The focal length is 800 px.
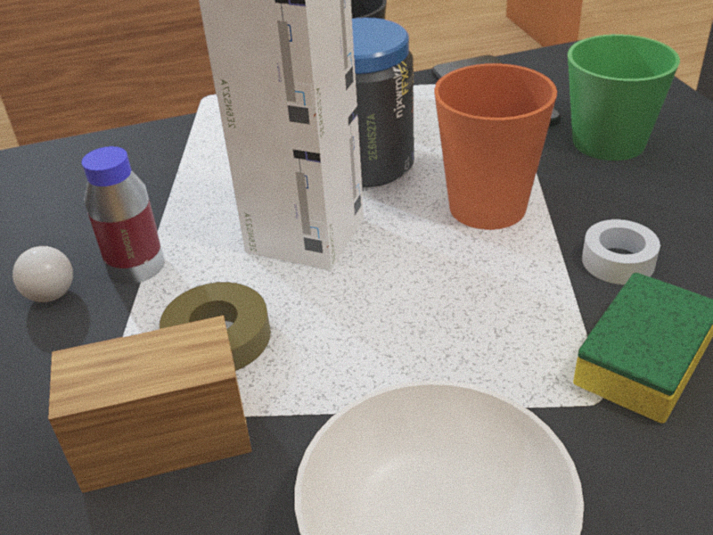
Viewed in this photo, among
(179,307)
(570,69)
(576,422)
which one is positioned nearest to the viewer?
(576,422)

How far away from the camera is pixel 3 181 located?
0.71 metres

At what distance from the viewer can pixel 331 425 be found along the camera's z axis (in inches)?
16.70

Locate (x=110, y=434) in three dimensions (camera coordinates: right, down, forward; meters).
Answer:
(-0.131, 0.089, 0.422)

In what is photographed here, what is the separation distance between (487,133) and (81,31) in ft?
4.83

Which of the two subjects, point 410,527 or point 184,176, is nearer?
point 410,527

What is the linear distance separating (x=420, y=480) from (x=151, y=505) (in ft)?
0.48

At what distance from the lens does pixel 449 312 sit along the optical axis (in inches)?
21.33

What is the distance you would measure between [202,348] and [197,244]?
0.19 metres

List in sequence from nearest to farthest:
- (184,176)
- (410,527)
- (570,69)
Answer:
(410,527), (570,69), (184,176)

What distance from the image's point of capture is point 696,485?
427 millimetres

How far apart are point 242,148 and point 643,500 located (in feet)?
1.08

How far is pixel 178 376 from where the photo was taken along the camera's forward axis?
1.385 feet

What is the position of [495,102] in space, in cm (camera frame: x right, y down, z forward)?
(10.7, -12.8, 61.5)

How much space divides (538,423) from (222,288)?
0.24 m

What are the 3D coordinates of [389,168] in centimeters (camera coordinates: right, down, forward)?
(2.7, -8.1, 65.2)

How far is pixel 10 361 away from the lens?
0.53 meters

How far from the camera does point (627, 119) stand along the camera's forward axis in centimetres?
64.4

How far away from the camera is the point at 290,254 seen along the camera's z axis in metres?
0.59

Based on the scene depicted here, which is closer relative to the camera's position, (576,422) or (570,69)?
(576,422)

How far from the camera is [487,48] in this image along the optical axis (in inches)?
98.19

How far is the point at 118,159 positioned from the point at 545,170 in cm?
34.8
